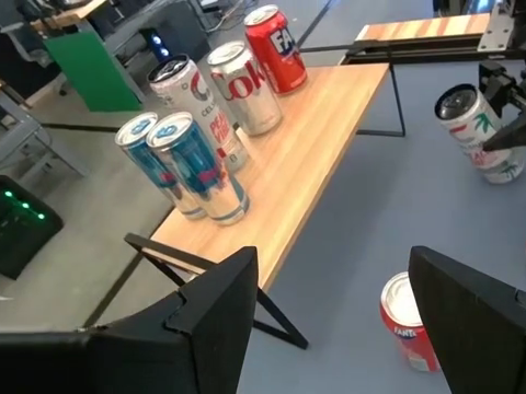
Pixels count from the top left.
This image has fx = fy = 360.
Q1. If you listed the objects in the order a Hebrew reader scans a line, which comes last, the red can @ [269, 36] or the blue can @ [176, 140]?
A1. the blue can

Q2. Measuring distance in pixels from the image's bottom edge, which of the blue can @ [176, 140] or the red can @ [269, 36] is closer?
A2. the blue can

